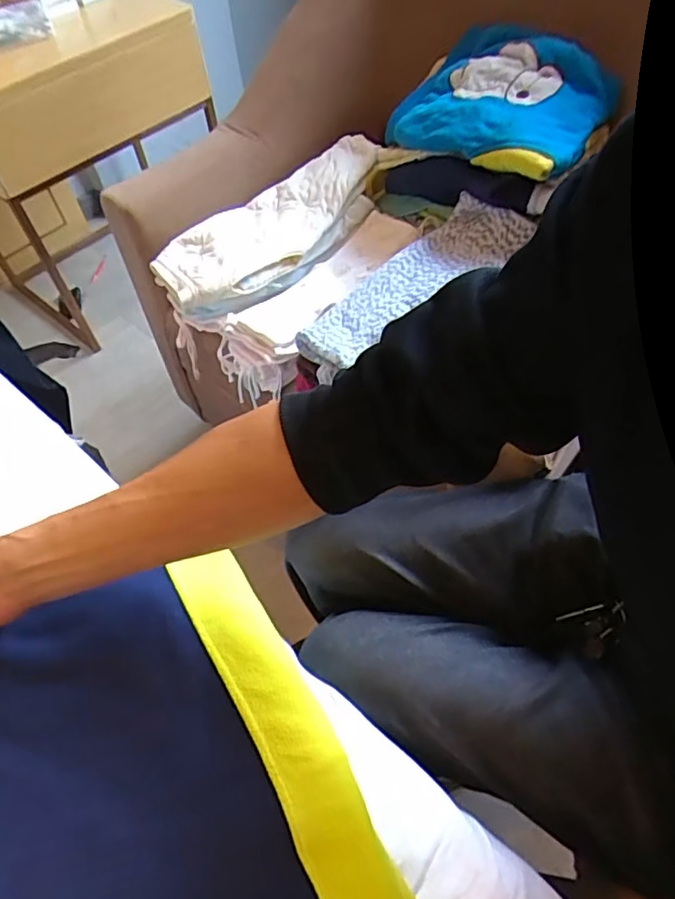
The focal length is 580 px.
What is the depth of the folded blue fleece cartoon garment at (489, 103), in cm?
87.7
